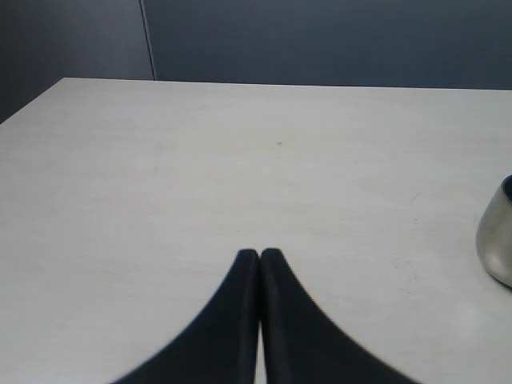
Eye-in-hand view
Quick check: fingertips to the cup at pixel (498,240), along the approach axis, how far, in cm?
approximately 18.9 centimeters
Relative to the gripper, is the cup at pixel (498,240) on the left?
nope
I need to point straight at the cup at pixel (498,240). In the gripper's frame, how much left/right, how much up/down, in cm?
right: 20.0 centimeters / down: 9.5 centimeters
